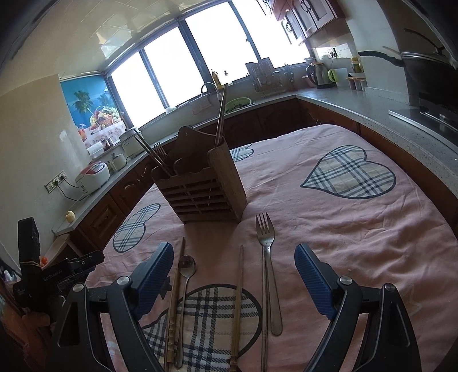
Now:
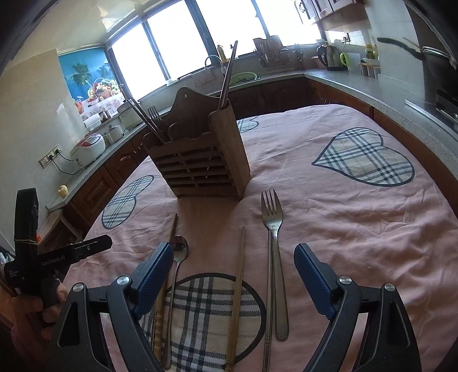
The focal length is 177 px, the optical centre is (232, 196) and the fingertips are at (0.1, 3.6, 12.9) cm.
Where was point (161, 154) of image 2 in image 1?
[168, 186]
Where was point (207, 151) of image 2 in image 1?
[207, 183]
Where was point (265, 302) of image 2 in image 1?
[261, 304]
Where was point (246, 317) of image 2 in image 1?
[246, 317]
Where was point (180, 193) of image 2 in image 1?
[185, 220]
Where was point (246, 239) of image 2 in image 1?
[244, 255]
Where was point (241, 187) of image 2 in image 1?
[238, 211]
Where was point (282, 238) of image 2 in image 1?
[274, 252]
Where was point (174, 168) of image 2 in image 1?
[180, 198]
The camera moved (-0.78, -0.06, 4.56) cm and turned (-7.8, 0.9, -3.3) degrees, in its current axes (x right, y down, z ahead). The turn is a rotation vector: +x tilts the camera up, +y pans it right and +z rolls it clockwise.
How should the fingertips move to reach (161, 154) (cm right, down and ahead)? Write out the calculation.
Match in image 1: (168, 186)
Lens distortion: small
With the camera's turn undone = (168, 186) rotated by (7.8, -0.9, 3.3) degrees = (165, 157)
Parallax in x = 165 - 161 = 4 px, too small to triangulate
Depth ≈ 27.1 cm
Right of the camera ≈ -11.8 cm
Down from the camera ≈ -6.8 cm
From the fingertips = (right, down, depth) - fingertips = (-11.8, -6.8, 27.1) - (0.1, 3.6, 12.9) = (-11.9, -10.4, 14.2) cm
Between the fingers? no
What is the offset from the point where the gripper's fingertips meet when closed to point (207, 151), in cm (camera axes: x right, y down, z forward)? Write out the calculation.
Match in image 1: (207, 183)
Lens distortion: small
With the camera's turn undone = (207, 183) rotated by (7.8, -0.9, 3.3) degrees = (205, 157)
Parallax in y = 157 - 151 = 6 px, too small to triangulate
Depth ≈ 24.0 cm
Right of the camera = (x - centre x) × depth / focal length = (207 - 232) × 24.0 / 177 = -3.4 cm
Down from the camera = (y - centre y) × depth / focal length = (151 - 196) × 24.0 / 177 = -6.1 cm
From the fingertips = (right, down, depth) - fingertips = (-3.4, -6.1, 24.0) - (0.1, 3.6, 12.9) = (-3.5, -9.7, 11.1) cm
Between the fingers? no
